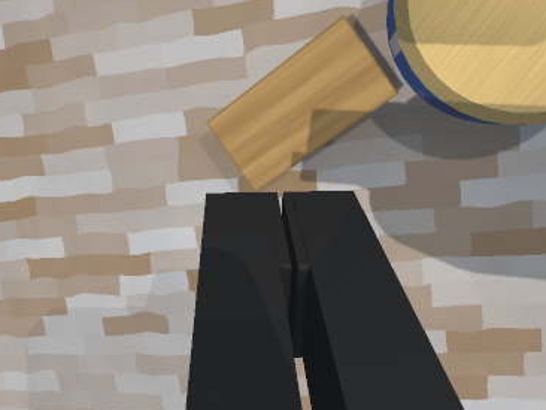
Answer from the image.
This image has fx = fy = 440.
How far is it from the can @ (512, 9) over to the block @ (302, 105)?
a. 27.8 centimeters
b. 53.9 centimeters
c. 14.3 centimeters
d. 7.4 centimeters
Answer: d
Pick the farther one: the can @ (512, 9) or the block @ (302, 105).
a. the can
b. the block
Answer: b
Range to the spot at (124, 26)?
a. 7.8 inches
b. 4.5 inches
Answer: a
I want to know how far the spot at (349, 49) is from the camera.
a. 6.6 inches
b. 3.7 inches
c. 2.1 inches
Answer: a
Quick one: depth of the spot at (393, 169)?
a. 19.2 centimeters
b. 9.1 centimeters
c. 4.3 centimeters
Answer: a
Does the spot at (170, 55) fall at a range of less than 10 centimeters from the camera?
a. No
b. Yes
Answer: a
